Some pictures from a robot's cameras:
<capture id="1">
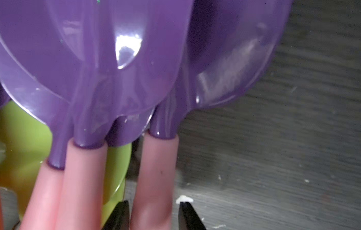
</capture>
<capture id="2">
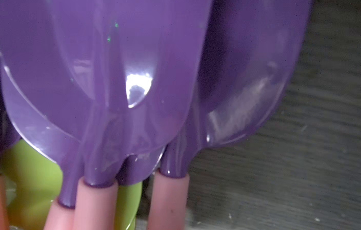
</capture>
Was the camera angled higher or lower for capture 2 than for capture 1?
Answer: higher
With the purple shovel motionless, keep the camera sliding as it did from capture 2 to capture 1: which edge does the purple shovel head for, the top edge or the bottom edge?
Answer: the top edge
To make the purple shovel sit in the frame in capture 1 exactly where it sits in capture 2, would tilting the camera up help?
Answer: yes
